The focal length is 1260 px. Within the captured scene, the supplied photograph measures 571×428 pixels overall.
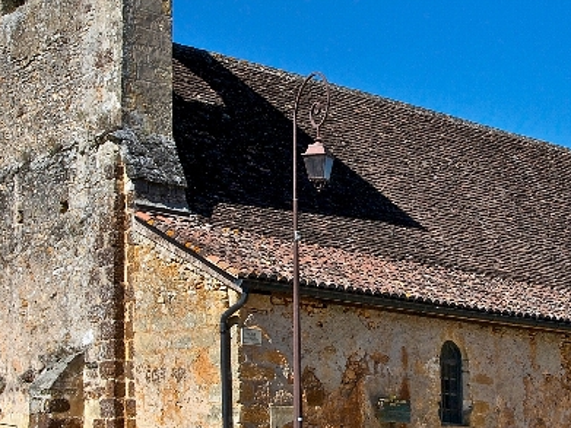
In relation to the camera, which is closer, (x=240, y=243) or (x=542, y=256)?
(x=240, y=243)

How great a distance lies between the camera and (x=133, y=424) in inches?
727

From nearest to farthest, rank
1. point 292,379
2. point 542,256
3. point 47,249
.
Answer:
point 292,379 → point 47,249 → point 542,256

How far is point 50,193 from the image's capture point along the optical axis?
20518 mm

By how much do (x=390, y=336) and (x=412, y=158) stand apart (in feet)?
23.6

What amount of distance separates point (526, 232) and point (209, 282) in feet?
32.6

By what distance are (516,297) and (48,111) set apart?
8.44 metres

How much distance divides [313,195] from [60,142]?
4266mm

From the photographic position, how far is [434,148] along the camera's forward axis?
2647 cm

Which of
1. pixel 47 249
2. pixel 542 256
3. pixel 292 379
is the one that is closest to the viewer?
pixel 292 379

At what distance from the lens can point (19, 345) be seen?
20.8 m

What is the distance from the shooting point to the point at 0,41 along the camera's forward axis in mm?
22395

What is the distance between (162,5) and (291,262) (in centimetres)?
497

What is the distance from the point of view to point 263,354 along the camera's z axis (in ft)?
56.1

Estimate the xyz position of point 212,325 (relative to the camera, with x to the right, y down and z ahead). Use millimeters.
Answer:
(-987, 1507, 17296)

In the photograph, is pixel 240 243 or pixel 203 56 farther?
pixel 203 56

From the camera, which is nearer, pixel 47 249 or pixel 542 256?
pixel 47 249

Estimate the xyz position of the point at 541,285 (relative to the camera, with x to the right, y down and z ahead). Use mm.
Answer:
(4728, 1326, 23191)

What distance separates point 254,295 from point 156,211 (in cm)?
254

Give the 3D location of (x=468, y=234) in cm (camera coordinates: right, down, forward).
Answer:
(343, 39, 2363)

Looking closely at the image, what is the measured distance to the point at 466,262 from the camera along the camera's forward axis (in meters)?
22.4

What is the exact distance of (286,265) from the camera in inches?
696

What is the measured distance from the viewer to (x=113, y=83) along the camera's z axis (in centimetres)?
1951
